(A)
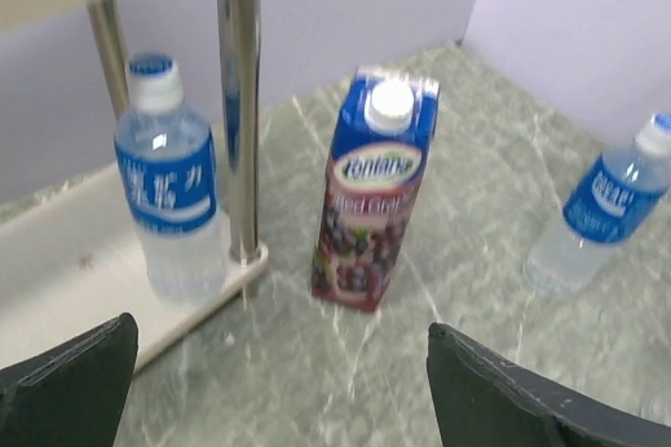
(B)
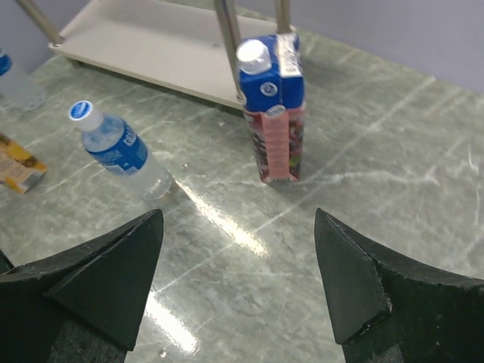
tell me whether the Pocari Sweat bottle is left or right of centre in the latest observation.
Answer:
left
